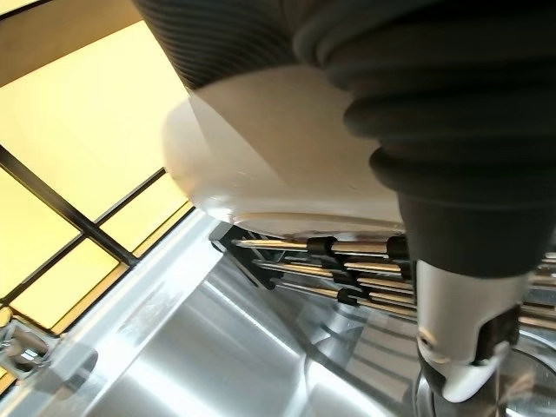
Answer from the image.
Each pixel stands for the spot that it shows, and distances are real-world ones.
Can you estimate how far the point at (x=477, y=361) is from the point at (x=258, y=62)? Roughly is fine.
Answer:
Around 11 cm.
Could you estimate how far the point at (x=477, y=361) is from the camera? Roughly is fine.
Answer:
Around 8 cm.
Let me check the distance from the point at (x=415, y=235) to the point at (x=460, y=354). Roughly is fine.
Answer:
Around 4 cm.
